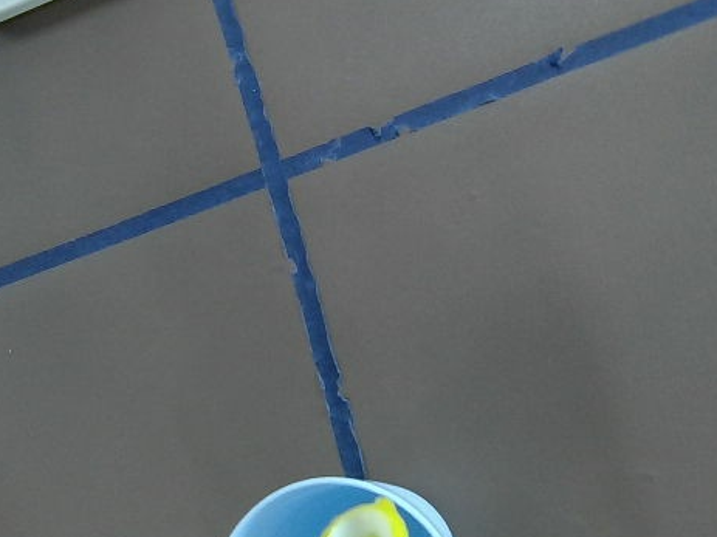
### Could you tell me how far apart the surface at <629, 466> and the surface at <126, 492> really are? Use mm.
roughly 210 mm

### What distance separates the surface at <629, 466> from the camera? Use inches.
roughly 10.7 in

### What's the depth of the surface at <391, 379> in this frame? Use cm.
roughly 29.6 cm

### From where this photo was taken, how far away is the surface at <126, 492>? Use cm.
roughly 31.2 cm

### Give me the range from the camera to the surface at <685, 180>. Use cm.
roughly 28.6 cm

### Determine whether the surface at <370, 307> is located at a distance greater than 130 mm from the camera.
yes

